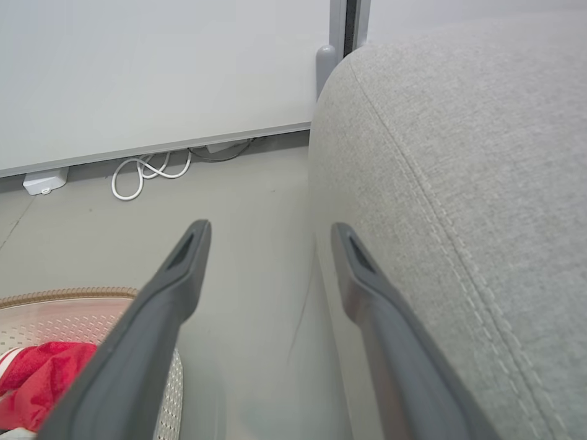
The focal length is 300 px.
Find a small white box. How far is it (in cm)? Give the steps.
Pixel: (44, 180)
Opposite edges: (24, 186), (66, 178)
Size in the image = √((66 − 24)² + (186 − 178)²) = 43 px
Physical size ≈ 9.8 cm
Depth = focal length × physical size / size in the image = 300 × 9.8 / 43 = 68.4 cm
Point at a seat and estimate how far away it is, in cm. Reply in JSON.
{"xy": [498, 180], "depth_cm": 14.5}
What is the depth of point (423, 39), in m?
0.268
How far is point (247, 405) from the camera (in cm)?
39.4
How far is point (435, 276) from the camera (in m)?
0.142
